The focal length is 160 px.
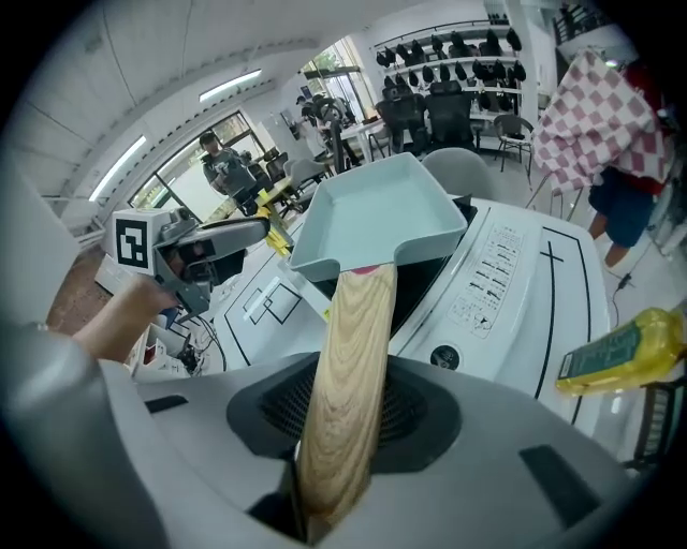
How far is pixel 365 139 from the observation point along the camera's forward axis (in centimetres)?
198.2

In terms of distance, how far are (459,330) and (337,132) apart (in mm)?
1201

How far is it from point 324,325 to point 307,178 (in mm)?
1689

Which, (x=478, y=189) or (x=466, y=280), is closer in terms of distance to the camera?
(x=466, y=280)

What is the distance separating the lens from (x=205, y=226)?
0.17m

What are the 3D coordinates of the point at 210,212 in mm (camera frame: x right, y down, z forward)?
(-3451, -1602, 3369)

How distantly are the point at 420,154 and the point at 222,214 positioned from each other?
460.9 centimetres

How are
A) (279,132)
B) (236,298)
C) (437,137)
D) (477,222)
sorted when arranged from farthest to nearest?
(279,132), (437,137), (236,298), (477,222)

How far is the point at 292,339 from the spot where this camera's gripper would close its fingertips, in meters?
0.20

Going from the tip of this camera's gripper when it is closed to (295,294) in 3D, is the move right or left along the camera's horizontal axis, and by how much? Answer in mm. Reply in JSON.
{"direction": "left", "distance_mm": 98}

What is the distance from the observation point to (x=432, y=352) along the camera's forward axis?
0.380 feet

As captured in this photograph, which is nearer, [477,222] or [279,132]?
[477,222]

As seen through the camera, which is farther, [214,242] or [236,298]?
[236,298]

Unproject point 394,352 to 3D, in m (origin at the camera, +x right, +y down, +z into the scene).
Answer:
(0.043, 0.067, 0.128)

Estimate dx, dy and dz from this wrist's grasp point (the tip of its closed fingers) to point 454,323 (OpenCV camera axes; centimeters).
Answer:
(10.1, -1.1, 1.3)

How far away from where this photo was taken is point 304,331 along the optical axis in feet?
0.91

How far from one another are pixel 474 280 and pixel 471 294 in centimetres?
1.5

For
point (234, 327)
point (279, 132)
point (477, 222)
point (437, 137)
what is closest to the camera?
point (477, 222)

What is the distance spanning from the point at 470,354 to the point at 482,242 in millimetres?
119

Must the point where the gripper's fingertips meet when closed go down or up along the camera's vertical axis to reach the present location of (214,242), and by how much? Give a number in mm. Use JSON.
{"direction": "up", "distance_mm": 88}

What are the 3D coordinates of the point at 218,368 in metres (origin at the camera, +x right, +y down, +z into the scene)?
(-1.331, 0.995, 1.324)

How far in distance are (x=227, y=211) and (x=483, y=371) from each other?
16.829ft

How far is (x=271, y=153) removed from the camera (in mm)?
2179

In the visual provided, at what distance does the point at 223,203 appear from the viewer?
11.517ft

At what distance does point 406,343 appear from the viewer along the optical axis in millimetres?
128

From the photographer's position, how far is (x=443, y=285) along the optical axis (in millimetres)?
142

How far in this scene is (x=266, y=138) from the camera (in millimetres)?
3219
